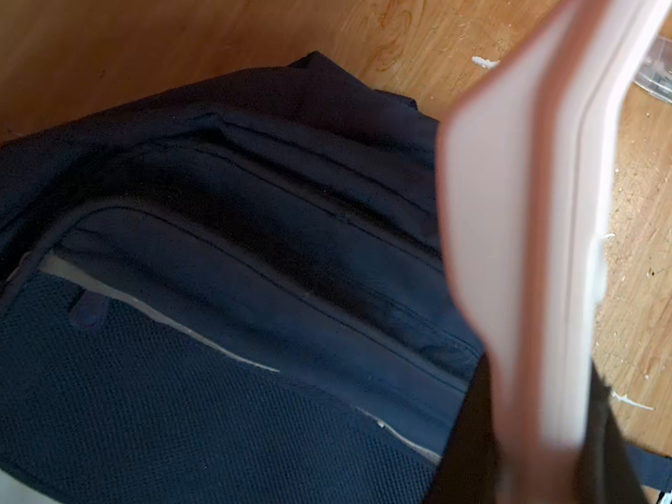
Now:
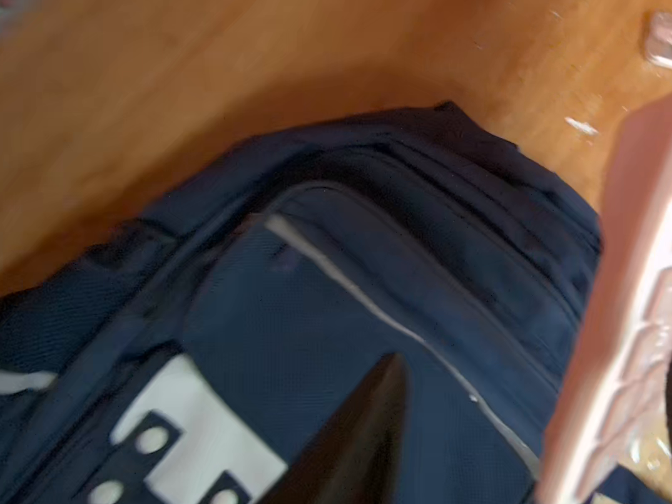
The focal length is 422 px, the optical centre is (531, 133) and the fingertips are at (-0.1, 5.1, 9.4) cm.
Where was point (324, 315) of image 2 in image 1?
[161, 369]
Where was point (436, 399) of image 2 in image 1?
[334, 432]
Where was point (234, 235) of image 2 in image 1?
[2, 288]
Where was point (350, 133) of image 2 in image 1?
[157, 120]
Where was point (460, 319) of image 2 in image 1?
[344, 345]
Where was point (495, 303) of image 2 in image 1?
[392, 311]
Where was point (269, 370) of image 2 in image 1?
[104, 444]
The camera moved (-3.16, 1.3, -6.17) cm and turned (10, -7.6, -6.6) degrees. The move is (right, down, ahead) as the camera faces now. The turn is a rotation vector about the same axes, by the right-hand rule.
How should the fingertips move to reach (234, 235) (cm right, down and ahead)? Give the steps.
In image 1: (2, 288)
Lens distortion: small
Without the rotation = (2, 288) rotated by (-10, 7.6, 6.6) degrees = (83, 292)
Shift in x = 83 - 234 = -151 px
Pixels from centre = 83 - 531 = -448 px
Depth = (focal length * move right - pixels from centre * move ahead) / shift = (422 * (-3.16) - (-448) * (-6.17)) / (-151) = (-1333.52 - 2764.16) / (-151) = -4097.68 / (-151) = 27.1 cm
Right of the camera ≈ -19.2 cm
Down from the camera ≈ 6.2 cm
From the fingertips = (right, down, depth) - fingertips = (-19.2, 6.2, 27.1) - (-0.1, 5.1, 9.4) = (-19.1, 1.1, 17.7) cm
Is that point where the fingertips would close? no
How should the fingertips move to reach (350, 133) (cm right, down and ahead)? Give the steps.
In image 1: (157, 120)
Lens distortion: small
Without the rotation = (157, 120) rotated by (-10, 7.6, 6.6) degrees = (246, 156)
Shift in x = 246 - 350 = -104 px
Pixels from centre = 246 - 531 = -285 px
Depth = (focal length * move right - pixels from centre * move ahead) / shift = (422 * (-3.16) - (-285) * (-6.17)) / (-104) = (-1333.52 - 1758.45) / (-104) = -3091.97 / (-104) = 29.7 cm
Right of the camera = (x - centre x) * depth / focal length = (350 - 531) * 29.7 / 422 = -12.7 cm
Down from the camera = (y - centre y) * depth / focal length = (133 - 133) * 29.7 / 422 = 0.0 cm
From the fingertips = (right, down, depth) - fingertips = (-12.7, 0.0, 29.7) - (-0.1, 5.1, 9.4) = (-12.6, -5.1, 20.3) cm
Is that point where the fingertips would close? no
